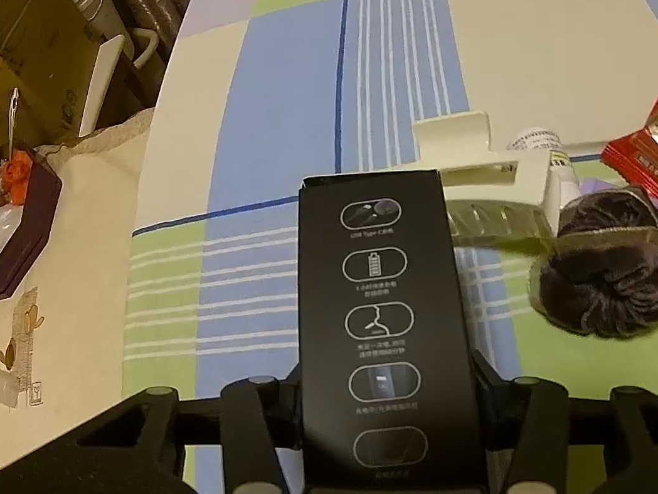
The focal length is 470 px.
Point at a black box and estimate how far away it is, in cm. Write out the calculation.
Location: (382, 318)
Edges: (299, 334), (465, 327)
Apparent size = √((465 − 299)² + (334 − 327)²) = 166 px
Actual size ≈ 3.9 cm
Depth = focal length × actual size ÷ apparent size = 470 × 3.9 ÷ 166 = 11.0 cm
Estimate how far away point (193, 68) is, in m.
0.291
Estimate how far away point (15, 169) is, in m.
0.608
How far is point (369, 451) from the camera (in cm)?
9.8
